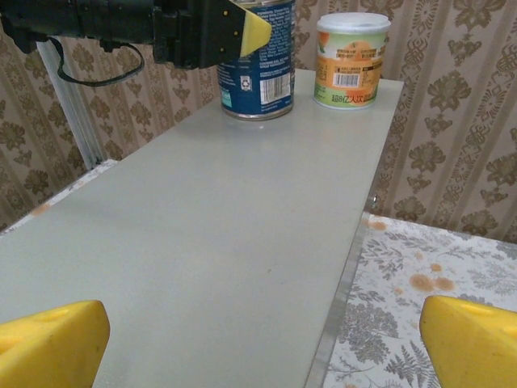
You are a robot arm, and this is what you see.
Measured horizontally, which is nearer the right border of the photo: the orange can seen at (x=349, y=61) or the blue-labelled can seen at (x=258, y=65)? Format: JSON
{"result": "the orange can"}
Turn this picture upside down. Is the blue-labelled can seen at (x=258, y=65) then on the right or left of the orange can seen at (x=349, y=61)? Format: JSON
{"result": "right"}
